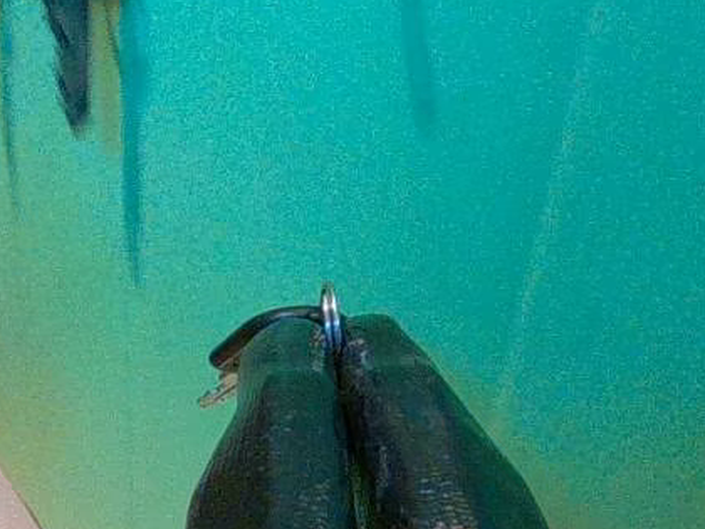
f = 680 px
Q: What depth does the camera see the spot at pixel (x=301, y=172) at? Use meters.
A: 0.134 m
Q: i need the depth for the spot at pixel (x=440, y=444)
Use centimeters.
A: 6.9 cm
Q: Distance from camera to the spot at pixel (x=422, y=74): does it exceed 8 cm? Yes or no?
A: yes
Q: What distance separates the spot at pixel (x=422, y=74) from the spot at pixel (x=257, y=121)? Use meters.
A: 0.044 m
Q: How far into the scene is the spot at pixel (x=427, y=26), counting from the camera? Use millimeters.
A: 108 mm
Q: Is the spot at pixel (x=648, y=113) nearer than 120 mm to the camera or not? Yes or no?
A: yes
